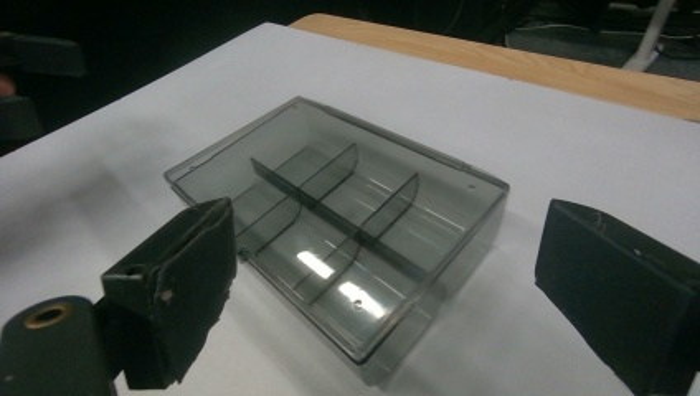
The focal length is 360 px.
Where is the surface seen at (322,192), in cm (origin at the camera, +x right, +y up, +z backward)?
(-2.0, 0.4, -27.4)

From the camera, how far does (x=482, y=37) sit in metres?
1.630

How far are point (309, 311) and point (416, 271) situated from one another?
7.7 cm

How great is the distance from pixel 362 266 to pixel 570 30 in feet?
6.401

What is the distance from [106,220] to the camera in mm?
300

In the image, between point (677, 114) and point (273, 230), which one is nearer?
point (273, 230)

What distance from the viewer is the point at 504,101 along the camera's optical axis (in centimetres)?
32.7

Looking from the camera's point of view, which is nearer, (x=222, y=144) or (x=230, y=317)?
(x=230, y=317)

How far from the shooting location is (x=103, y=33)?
0.547 metres

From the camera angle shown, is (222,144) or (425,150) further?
(222,144)

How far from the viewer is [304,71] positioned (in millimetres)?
428

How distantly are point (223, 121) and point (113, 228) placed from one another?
15.1 centimetres

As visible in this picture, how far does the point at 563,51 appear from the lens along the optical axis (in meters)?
1.548

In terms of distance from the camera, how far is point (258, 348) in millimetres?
203

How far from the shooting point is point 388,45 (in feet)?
1.595

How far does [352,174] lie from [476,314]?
0.140 metres

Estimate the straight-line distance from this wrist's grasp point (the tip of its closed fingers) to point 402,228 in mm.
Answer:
133

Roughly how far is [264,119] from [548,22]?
1986 mm

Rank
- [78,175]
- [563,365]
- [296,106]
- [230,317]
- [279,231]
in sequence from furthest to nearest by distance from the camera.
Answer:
[78,175]
[296,106]
[279,231]
[230,317]
[563,365]

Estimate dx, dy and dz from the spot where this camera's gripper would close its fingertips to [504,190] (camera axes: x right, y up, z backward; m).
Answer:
(0.076, 0.011, -0.083)

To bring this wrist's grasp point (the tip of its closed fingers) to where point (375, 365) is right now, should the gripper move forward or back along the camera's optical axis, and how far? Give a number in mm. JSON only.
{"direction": "forward", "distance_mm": 47}

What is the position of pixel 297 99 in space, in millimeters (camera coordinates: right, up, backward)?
(-42, 80, -294)

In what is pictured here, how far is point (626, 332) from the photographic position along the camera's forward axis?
0.218 ft

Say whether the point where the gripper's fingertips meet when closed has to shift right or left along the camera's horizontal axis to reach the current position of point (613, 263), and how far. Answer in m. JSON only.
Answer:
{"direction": "right", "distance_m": 0.043}

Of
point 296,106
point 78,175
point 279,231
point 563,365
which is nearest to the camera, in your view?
point 563,365

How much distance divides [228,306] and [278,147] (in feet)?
0.437

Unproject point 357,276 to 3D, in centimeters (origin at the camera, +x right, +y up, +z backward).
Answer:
(0.5, -4.9, -22.2)
